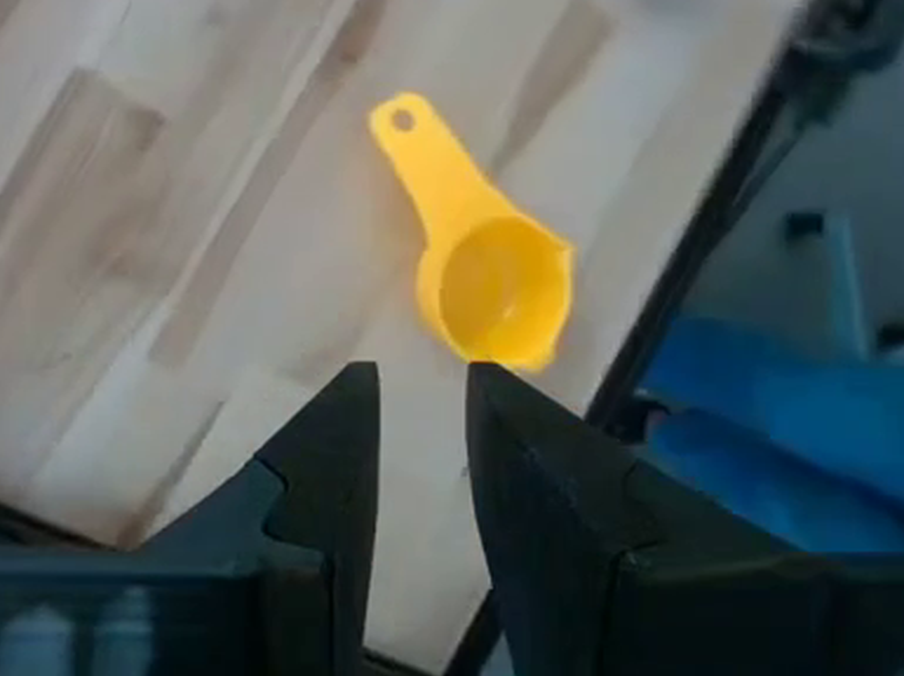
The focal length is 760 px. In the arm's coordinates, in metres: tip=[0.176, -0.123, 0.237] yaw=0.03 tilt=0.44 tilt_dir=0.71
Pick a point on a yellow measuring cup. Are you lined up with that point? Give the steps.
Yellow measuring cup: pixel (494, 261)
Where the gripper would land: (195, 268)
Offset right in the image: about 0.145 m
Offset up in the image: about 0.001 m
Image right, in the arm's axes = (cos(yaw), sin(yaw)) = (cos(0.03), sin(0.03)) = (1.000, 0.030)
Image up, in the arm's axes = (-sin(yaw), cos(yaw)) = (-0.030, 1.000)
Move = offset right * image right + offset up * image up = 0.145 * (1.000, 0.030) + 0.001 * (-0.030, 1.000) = (0.145, 0.005) m
Target = tip + move = (0.176, -0.123) + (0.145, 0.005) = (0.321, -0.118) m
Length of the move = sqrt(0.145^2 + 0.005^2) = 0.145 m
Lined up (within 0.02 m)? 0.145 >= 0.02, so no
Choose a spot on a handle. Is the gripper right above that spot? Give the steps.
Handle: pixel (454, 198)
Where the gripper would land: (195, 268)
Offset right in the image: about 0.109 m
Offset up in the image: about 0.032 m
Image right, in the arm's axes = (cos(yaw), sin(yaw)) = (cos(0.03), sin(0.03)) = (1.000, 0.030)
Image up, in the arm's axes = (-sin(yaw), cos(yaw)) = (-0.030, 1.000)
Move = offset right * image right + offset up * image up = 0.109 * (1.000, 0.030) + 0.032 * (-0.030, 1.000) = (0.108, 0.035) m
Target = tip + move = (0.176, -0.123) + (0.108, 0.035) = (0.284, -0.088) m
Length of the move = sqrt(0.108^2 + 0.035^2) = 0.114 m
Lined up (within 0.02 m)? 0.114 >= 0.02, so no
